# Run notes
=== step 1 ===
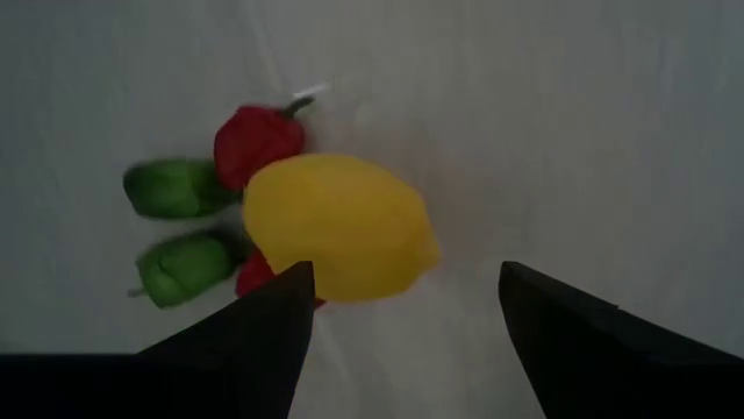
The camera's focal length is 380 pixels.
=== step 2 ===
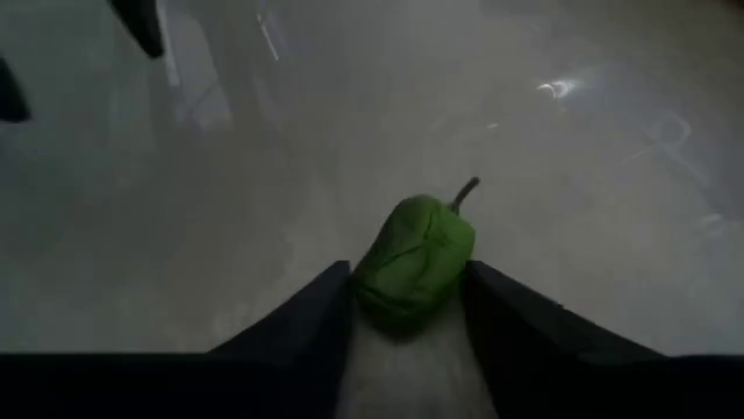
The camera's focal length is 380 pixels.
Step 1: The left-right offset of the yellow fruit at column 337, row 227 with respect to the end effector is 2.3 cm left.
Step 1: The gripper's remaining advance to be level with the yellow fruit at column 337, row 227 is 1.6 cm.
